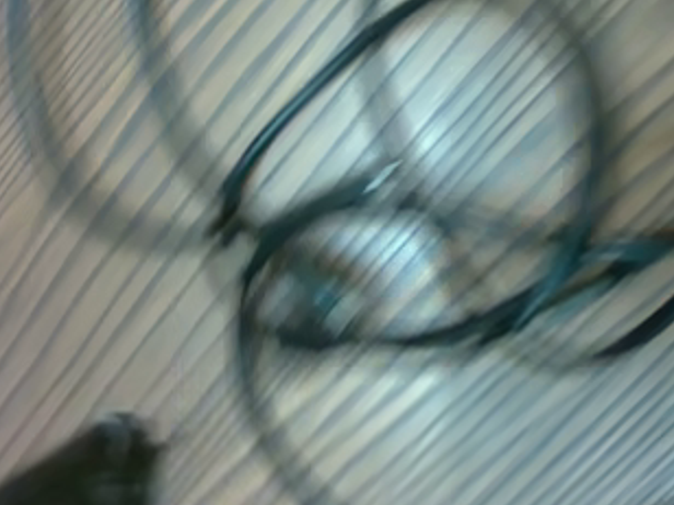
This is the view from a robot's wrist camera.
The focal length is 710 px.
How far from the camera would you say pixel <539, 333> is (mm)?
About 235 mm

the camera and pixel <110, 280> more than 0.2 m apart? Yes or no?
Yes

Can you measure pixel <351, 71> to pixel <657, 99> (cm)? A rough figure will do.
About 10 cm

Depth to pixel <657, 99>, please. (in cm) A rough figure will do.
About 21 cm

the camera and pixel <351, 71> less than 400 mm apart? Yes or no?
Yes

